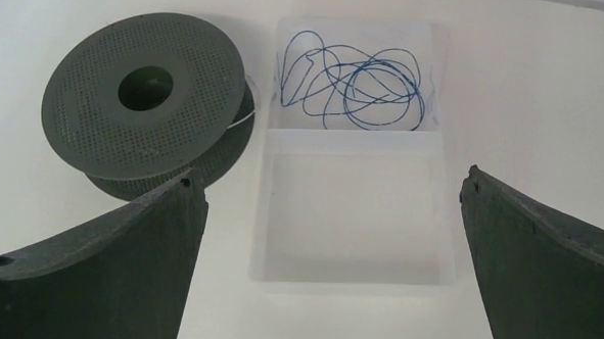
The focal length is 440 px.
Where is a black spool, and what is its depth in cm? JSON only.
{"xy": [135, 123], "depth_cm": 41.7}
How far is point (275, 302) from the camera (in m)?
0.401
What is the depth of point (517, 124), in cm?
49.3
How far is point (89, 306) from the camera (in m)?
0.077
